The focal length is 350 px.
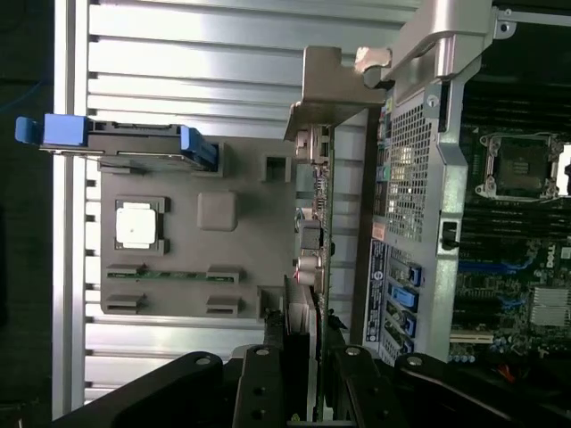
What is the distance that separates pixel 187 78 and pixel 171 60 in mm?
26

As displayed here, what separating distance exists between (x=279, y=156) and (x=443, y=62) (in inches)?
6.63

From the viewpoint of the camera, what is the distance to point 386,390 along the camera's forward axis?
8.4cm

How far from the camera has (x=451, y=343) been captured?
40.6 cm

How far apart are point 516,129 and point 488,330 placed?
0.761ft

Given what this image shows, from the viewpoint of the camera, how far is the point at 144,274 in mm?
381

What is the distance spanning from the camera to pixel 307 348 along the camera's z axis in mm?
126

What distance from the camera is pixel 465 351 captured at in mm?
407

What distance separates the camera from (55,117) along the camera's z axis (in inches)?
9.20

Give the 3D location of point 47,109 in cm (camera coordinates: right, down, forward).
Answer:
(-77.9, -35.8, 114.1)

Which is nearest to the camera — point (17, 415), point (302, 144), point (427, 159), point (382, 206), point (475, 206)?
point (302, 144)

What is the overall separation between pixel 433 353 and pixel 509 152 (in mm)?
265

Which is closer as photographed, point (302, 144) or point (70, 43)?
point (302, 144)

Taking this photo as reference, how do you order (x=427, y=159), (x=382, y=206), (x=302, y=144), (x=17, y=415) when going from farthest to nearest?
(x=17, y=415), (x=382, y=206), (x=427, y=159), (x=302, y=144)

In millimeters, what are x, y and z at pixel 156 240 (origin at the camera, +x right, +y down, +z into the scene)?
(-139, 24, 382)

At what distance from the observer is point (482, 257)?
39.9 cm

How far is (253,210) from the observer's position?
398 mm

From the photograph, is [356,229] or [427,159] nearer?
[427,159]

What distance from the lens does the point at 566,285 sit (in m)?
0.407

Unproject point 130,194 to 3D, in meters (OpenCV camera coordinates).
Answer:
(-0.171, -0.026, 0.388)

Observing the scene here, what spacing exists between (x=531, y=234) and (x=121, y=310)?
0.466 m

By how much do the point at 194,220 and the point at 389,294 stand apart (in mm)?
231
